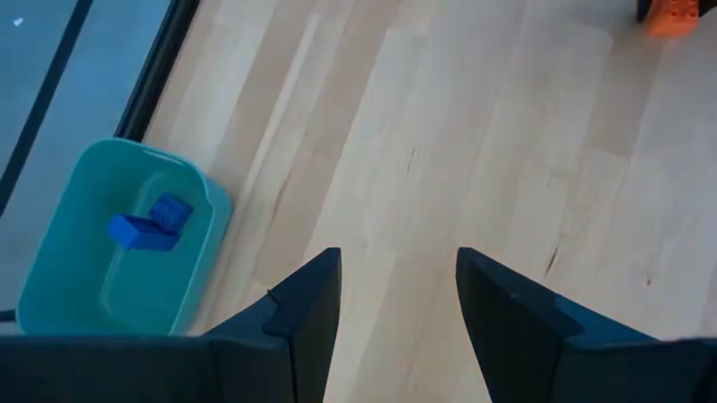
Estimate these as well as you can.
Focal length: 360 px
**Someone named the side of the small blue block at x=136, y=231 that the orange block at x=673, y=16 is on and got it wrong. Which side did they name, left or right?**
left

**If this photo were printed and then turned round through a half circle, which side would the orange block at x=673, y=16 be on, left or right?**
left

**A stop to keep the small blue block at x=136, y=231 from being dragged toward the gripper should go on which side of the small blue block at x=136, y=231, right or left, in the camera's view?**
right

